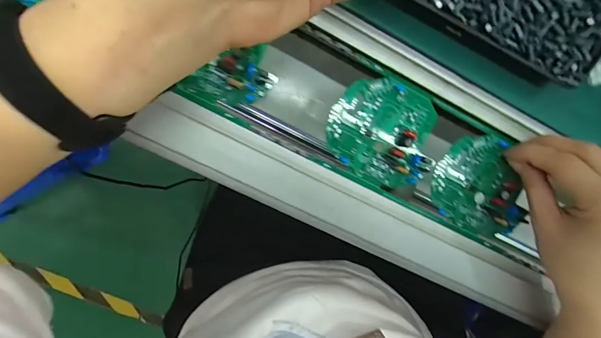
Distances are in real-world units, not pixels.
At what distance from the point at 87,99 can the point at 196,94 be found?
11.2 centimetres

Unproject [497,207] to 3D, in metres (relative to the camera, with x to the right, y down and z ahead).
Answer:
(0.174, 0.034, 0.300)

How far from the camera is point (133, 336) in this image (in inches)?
37.28

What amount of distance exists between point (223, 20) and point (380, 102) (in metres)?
0.160

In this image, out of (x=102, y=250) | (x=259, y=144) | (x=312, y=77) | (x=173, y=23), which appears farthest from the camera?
(x=102, y=250)

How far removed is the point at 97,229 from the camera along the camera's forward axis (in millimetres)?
932

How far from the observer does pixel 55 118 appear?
163 mm

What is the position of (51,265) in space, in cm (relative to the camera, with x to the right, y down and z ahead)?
(-64.1, 24.8, 87.5)

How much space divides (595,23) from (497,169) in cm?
12.6

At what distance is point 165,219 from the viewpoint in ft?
3.265

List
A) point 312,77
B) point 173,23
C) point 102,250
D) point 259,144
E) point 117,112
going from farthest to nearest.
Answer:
point 102,250 > point 312,77 > point 259,144 > point 117,112 > point 173,23

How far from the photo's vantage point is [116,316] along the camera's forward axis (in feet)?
3.138

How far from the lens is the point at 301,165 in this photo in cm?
28.4

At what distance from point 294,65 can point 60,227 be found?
0.788m

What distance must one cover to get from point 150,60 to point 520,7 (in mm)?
253

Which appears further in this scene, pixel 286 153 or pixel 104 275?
pixel 104 275

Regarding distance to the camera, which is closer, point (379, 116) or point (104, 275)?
point (379, 116)

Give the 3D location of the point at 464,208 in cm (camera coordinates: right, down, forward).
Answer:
(14.8, 3.5, 30.7)

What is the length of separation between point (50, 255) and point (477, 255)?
99.3 centimetres

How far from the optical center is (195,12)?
155 mm

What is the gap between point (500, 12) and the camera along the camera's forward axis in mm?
244

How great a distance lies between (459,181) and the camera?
0.992ft
